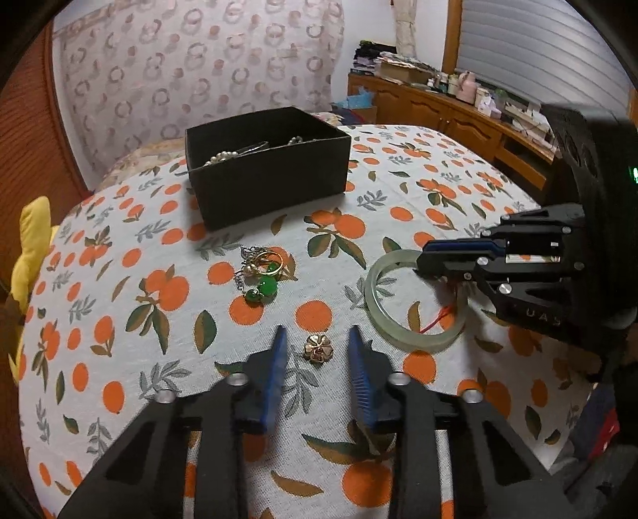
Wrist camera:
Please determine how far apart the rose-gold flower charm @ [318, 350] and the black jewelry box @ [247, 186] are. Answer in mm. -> around 123 mm
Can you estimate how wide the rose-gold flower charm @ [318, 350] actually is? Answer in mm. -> around 15 mm
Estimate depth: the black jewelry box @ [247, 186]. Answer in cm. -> around 16.7 cm
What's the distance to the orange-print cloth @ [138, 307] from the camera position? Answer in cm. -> around 13.5 cm
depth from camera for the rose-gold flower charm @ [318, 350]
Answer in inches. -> around 4.8 in
